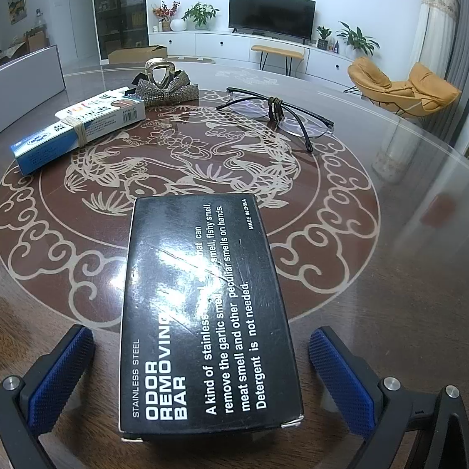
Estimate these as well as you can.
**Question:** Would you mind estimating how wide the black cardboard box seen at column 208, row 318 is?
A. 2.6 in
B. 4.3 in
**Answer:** A. 2.6 in

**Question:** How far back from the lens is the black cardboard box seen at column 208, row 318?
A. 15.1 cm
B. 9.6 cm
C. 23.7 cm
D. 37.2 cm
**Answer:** B. 9.6 cm

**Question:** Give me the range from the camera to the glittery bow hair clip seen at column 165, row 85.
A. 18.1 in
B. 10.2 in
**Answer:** B. 10.2 in

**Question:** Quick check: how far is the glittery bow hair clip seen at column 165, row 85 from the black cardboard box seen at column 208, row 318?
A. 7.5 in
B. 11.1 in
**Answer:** B. 11.1 in

